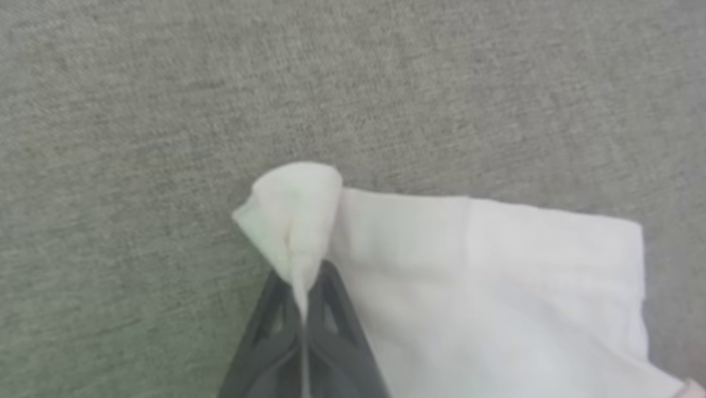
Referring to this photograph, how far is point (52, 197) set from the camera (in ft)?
0.326

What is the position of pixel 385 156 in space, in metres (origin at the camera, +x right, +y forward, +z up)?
(0.008, 0.121, 0.011)

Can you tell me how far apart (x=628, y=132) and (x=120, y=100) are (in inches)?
5.55

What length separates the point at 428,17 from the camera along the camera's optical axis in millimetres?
132

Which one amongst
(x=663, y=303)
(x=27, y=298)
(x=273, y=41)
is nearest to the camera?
(x=27, y=298)

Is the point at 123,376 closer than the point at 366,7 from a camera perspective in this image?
Yes

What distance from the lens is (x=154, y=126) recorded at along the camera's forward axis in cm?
10.8

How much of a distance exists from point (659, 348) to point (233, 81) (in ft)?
0.465

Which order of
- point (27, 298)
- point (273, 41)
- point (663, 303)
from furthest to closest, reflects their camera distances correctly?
point (663, 303) > point (273, 41) > point (27, 298)

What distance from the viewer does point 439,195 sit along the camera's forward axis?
12.3cm

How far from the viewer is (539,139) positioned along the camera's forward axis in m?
0.135

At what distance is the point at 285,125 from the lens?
116mm

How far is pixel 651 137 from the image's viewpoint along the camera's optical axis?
14.6 centimetres

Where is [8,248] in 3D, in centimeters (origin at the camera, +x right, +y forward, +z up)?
(-7.5, 9.5, -1.1)

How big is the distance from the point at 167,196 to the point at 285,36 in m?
0.050

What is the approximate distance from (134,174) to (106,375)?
0.046 meters

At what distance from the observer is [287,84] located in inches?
4.65

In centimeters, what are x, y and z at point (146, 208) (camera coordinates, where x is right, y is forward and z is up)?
(-4.8, 10.4, -0.2)

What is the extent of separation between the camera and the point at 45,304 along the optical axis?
95 millimetres

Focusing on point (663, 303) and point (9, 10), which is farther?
point (663, 303)

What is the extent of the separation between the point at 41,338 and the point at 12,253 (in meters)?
0.020
